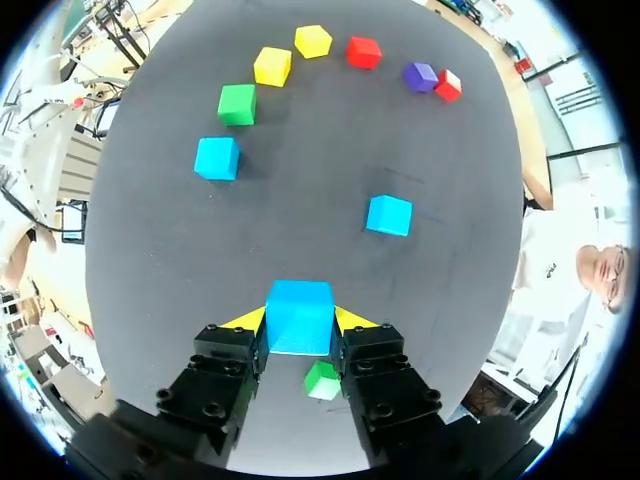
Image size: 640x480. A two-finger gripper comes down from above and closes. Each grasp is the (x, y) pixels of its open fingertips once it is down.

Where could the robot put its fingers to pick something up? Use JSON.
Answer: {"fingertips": [[345, 217], [418, 217]]}

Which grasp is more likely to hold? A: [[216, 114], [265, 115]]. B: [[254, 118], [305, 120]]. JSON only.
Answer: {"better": "A", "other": "finger_hits_object"}

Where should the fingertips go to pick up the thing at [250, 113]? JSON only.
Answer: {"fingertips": [[215, 111], [267, 109]]}

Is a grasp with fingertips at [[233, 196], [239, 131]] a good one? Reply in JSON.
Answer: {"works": true}

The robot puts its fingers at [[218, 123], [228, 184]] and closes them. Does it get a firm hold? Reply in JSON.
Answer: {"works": false, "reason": "blocked"}

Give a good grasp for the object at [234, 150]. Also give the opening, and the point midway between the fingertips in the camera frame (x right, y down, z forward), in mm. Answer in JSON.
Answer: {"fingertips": [[191, 155], [257, 149]], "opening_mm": 64, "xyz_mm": [-76, -73, 171]}

